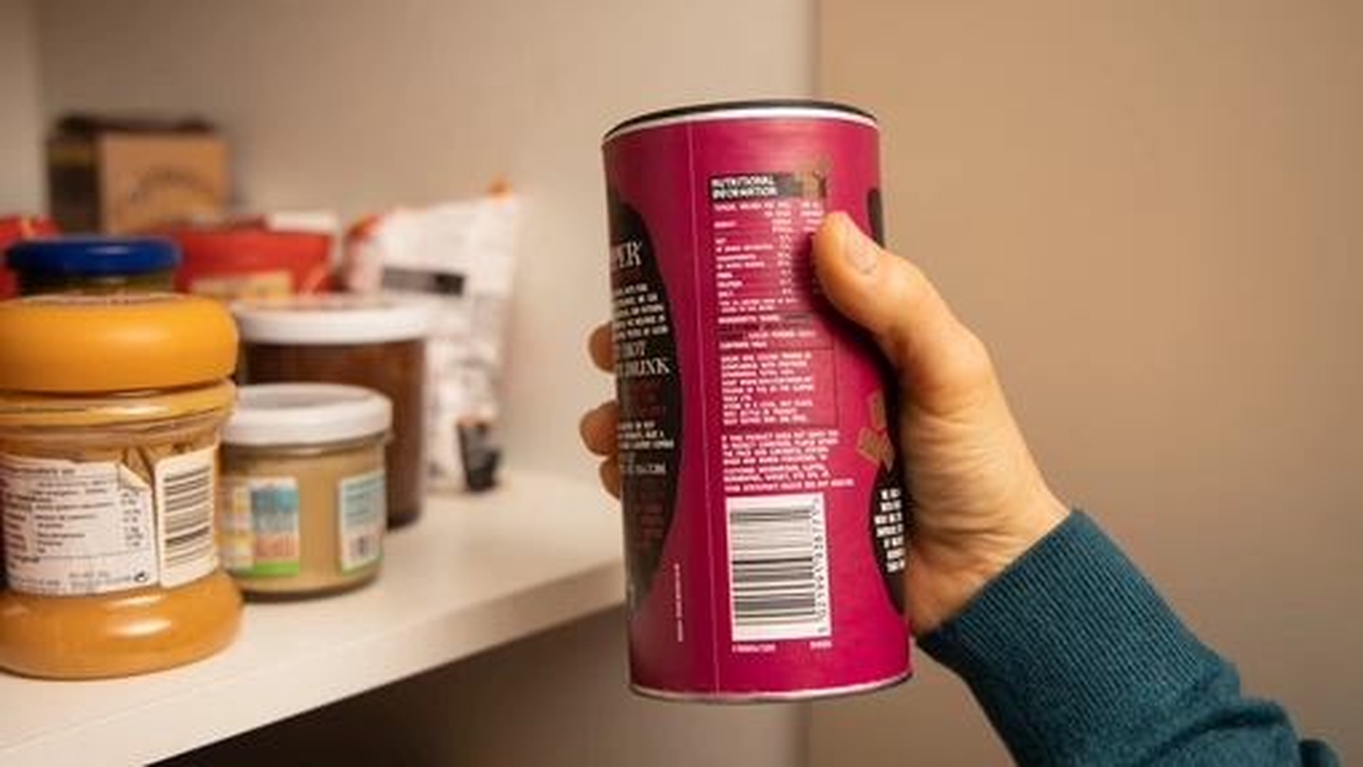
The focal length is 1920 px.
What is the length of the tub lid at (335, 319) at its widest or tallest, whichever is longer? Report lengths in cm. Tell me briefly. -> Roughly 7.8 cm.
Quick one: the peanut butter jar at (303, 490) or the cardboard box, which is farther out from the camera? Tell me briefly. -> The cardboard box.
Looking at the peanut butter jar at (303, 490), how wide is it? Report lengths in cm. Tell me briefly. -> 5.7 cm, roughly.
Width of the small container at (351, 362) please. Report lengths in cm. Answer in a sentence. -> I'd say 8.2 cm.
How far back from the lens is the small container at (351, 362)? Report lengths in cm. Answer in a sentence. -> I'd say 75.9 cm.
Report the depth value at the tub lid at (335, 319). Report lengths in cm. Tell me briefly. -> 75.3 cm, roughly.
